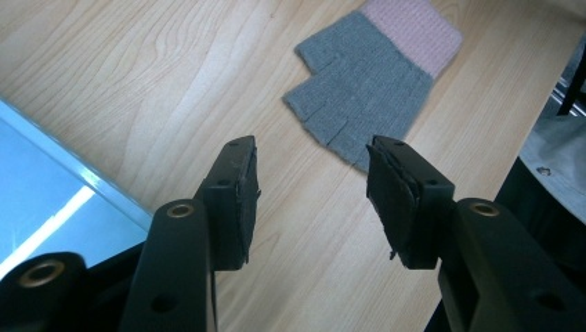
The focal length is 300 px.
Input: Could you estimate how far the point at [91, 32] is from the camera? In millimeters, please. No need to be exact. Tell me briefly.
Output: 216 millimetres or so.
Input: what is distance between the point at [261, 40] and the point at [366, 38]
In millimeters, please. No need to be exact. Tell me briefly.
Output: Best guess: 88 millimetres.
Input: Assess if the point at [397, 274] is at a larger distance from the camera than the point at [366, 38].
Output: no
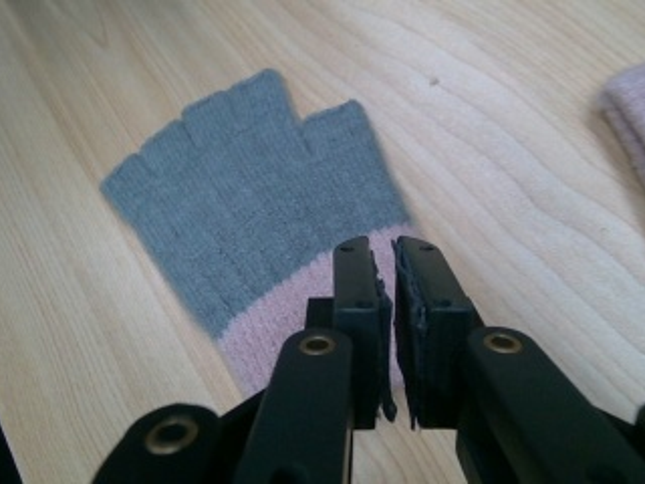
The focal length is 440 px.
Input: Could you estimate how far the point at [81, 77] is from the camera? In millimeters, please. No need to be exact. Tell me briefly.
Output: 232 millimetres or so.
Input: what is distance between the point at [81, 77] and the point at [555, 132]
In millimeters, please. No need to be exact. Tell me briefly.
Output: Best guess: 230 millimetres.
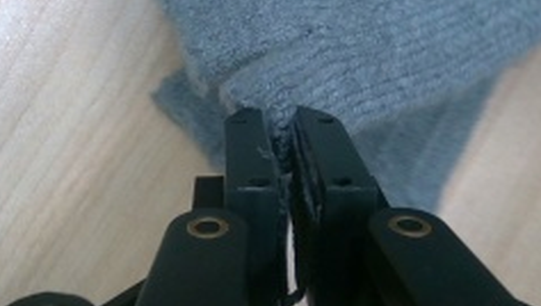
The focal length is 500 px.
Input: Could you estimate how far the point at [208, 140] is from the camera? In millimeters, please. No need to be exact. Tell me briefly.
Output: 149 millimetres or so.
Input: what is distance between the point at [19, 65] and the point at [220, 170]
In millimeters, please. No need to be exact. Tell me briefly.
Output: Best guess: 67 millimetres.
